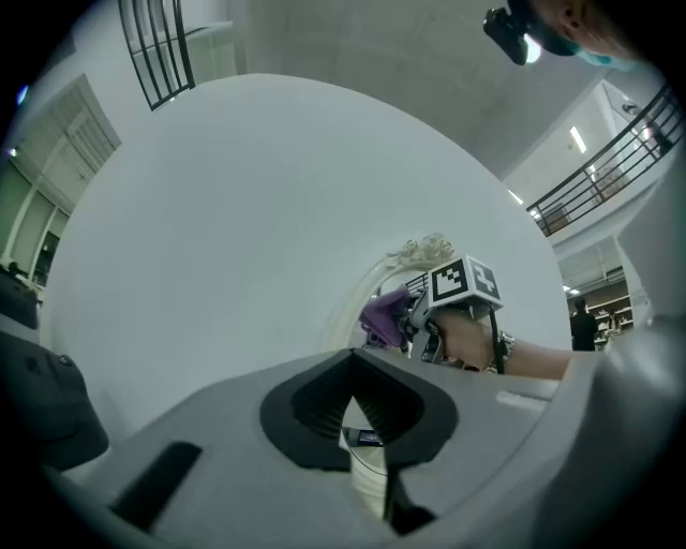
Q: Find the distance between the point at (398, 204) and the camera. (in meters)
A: 0.455 meters.
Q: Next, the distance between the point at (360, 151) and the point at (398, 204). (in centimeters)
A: 27.3 centimeters.
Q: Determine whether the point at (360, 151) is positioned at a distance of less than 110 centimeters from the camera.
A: Yes.
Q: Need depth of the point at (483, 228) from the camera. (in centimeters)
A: 54.1 centimeters.
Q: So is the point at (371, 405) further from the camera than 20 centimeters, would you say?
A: No.
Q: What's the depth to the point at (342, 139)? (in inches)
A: 20.8 inches.
